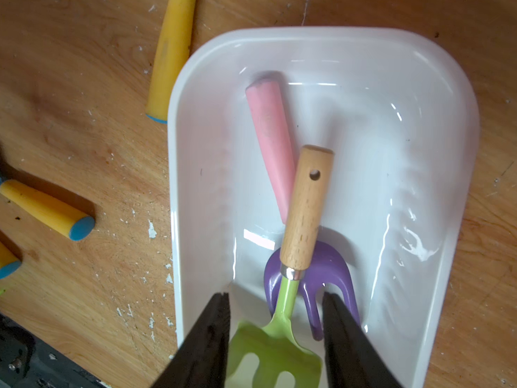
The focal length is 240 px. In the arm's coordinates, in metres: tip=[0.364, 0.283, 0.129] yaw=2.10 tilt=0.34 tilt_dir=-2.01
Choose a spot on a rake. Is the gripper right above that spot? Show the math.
Rake: at (306, 205)
Where the gripper would land: (302, 239)
Error right in the picture ≈ 0.002 m
Error up in the picture ≈ 0.022 m
Picture right, in the arm's axes = (cos(yaw), sin(yaw)) = (cos(2.10), sin(2.10)) = (-0.505, 0.863)
Picture up, in the arm's axes = (-sin(yaw), cos(yaw)) = (-0.863, -0.505)
Move = error right * picture right + error up * picture up = 0.002 * (-0.505, 0.863) + 0.022 * (-0.863, -0.505) = (-0.020, -0.009) m
New position = tip + move = (0.364, 0.283) + (-0.020, -0.009) = (0.344, 0.274) m
Distance to move = sqrt((-0.020)^2 + (-0.009)^2) = 0.022 m
Lined up (within 0.02 m)? 0.022 >= 0.02, so no
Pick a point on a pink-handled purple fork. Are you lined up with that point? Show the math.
Pink-handled purple fork: at (271, 140)
Where the gripper would land: (302, 239)
Error right in the picture ≈ -0.027 m
Error up in the picture ≈ 0.060 m
Picture right, in the arm's axes = (cos(yaw), sin(yaw)) = (cos(2.10), sin(2.10)) = (-0.505, 0.863)
Picture up, in the arm's axes = (-sin(yaw), cos(yaw)) = (-0.863, -0.505)
Move = error right * picture right + error up * picture up = -0.027 * (-0.505, 0.863) + 0.060 * (-0.863, -0.505) = (-0.038, -0.054) m
New position = tip + move = (0.364, 0.283) + (-0.038, -0.054) = (0.326, 0.229) m
Distance to move = sqrt((-0.038)^2 + (-0.054)^2) = 0.066 m
Lined up (within 0.02 m)? 0.066 >= 0.02, so no
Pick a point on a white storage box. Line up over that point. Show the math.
White storage box: at (185, 151)
Where the gripper would land: (302, 239)
Error right in the picture ≈ -0.079 m
Error up in the picture ≈ 0.052 m
Picture right, in the arm's axes = (cos(yaw), sin(yaw)) = (cos(2.10), sin(2.10)) = (-0.505, 0.863)
Picture up, in the arm's axes = (-sin(yaw), cos(yaw)) = (-0.863, -0.505)
Move = error right * picture right + error up * picture up = -0.079 * (-0.505, 0.863) + 0.052 * (-0.863, -0.505) = (-0.005, -0.094) m
New position = tip + move = (0.364, 0.283) + (-0.005, -0.094) = (0.359, 0.189) m
Distance to move = sqrt((-0.005)^2 + (-0.094)^2) = 0.094 m
Lined up before the move (within 0.02 m)? 0.094 >= 0.02, so no
